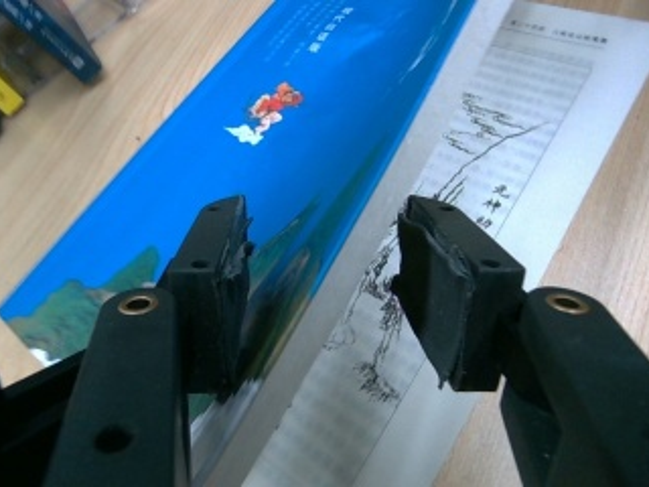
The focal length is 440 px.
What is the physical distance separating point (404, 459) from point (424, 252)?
91 millimetres

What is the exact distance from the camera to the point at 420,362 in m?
0.166

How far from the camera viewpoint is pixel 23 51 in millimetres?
289

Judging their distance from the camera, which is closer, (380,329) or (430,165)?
(380,329)

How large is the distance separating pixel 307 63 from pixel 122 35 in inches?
6.68

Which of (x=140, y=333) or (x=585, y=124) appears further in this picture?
(x=585, y=124)

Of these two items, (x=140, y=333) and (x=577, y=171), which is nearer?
(x=140, y=333)

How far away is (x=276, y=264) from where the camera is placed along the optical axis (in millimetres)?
133

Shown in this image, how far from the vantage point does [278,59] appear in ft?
0.651

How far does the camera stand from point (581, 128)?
0.199 meters

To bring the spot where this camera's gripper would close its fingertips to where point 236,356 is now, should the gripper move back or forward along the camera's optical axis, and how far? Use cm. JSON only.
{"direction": "back", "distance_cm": 2.3}

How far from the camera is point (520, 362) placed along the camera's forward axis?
0.250 ft

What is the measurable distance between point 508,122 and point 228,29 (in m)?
0.175

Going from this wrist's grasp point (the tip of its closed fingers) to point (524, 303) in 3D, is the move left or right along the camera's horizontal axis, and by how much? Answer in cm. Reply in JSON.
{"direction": "right", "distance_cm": 3.2}

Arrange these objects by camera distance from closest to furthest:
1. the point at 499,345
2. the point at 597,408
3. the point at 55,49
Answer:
the point at 597,408 < the point at 499,345 < the point at 55,49

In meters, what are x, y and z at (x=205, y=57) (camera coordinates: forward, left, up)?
(0.261, 0.072, 0.112)

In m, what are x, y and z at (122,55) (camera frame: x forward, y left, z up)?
(0.275, 0.130, 0.121)

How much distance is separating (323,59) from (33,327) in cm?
16.0

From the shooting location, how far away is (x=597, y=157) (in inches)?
7.56

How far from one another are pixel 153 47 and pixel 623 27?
26.0 centimetres

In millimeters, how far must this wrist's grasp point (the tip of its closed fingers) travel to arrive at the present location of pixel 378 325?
71

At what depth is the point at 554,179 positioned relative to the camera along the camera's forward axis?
0.190m

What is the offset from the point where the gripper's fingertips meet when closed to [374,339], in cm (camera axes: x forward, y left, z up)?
(5.9, -1.6, -3.5)

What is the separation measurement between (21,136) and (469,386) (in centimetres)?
28.8

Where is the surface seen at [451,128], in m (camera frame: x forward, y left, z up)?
(0.209, -0.059, 0.054)

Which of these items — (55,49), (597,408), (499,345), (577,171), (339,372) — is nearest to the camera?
(597,408)

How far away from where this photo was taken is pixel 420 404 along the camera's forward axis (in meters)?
0.159
